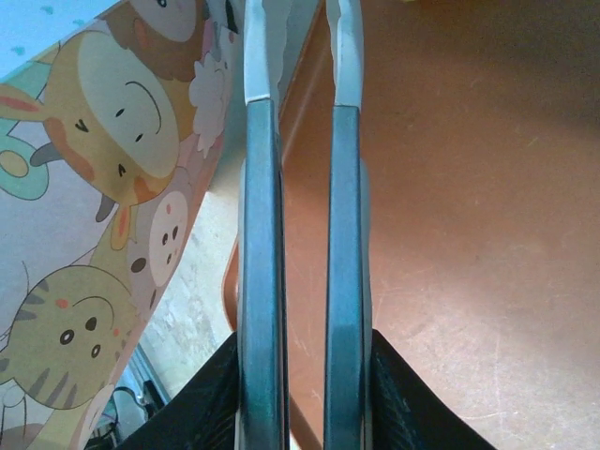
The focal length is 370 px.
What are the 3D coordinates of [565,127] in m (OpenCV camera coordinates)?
(0.088, -0.032, 0.121)

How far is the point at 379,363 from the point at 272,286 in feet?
0.087

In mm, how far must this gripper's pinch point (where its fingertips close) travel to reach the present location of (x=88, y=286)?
77

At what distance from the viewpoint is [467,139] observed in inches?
5.74

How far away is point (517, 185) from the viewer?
13.5cm

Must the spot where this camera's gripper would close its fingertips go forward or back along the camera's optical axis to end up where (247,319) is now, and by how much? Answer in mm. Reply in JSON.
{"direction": "back", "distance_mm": 19}

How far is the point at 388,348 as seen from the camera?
0.258ft

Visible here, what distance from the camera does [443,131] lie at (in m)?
0.153

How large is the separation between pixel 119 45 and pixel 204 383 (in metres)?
0.114

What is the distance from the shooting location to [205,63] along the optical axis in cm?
16.7

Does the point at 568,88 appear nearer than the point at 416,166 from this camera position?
Yes

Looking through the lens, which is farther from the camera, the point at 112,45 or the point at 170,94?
the point at 170,94

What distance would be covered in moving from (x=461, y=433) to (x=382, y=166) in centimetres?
14.1

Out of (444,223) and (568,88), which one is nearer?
(568,88)

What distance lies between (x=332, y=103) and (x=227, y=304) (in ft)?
0.625

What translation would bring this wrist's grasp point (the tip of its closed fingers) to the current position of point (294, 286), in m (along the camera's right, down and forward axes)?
(-0.005, 0.010, 0.151)

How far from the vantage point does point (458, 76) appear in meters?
0.145

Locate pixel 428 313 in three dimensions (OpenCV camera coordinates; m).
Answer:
(0.060, 0.042, 0.170)

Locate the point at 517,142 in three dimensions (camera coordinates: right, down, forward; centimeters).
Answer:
(7.9, -2.9, 13.2)

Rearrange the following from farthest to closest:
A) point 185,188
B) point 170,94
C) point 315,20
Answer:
1. point 315,20
2. point 185,188
3. point 170,94

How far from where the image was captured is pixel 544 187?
12.8 centimetres

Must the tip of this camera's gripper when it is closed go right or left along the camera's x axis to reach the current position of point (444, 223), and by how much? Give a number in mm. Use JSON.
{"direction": "right", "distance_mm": 61}

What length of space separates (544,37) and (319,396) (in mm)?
226

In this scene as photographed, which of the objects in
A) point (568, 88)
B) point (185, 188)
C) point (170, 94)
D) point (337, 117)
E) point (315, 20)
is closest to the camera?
point (337, 117)

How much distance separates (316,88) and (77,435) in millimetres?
191

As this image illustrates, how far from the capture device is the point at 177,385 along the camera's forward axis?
473 millimetres

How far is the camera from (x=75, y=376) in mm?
123
